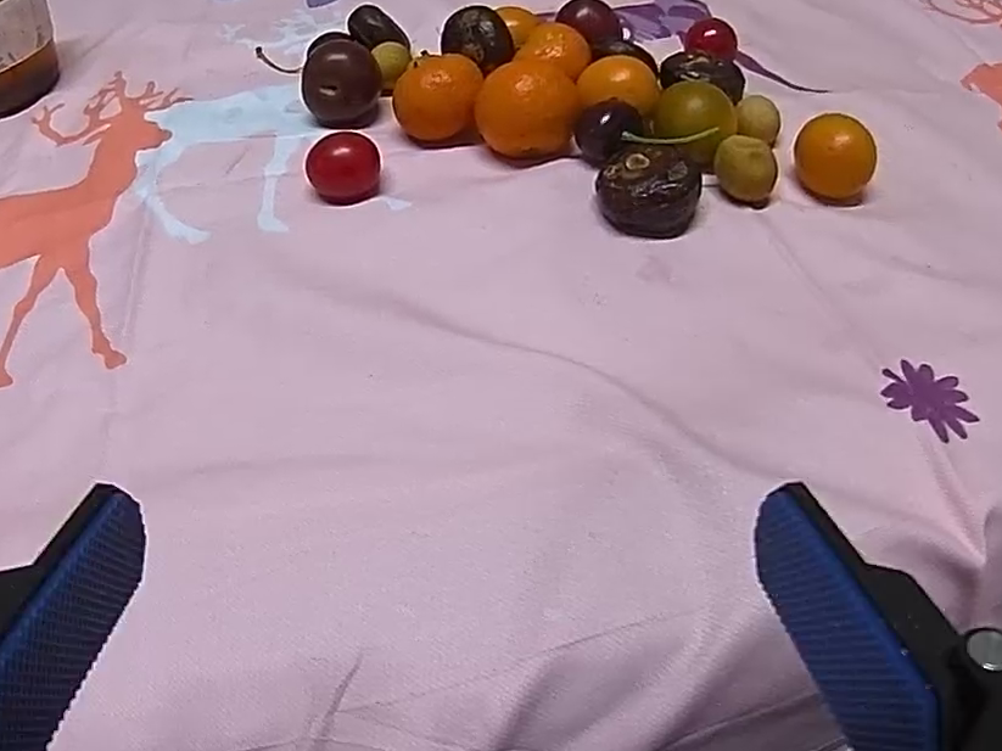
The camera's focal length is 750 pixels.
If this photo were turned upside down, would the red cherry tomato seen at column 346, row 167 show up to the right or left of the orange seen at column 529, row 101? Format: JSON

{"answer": "right"}

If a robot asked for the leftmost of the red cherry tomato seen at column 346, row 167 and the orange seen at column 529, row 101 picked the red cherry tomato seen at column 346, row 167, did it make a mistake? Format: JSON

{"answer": "no"}

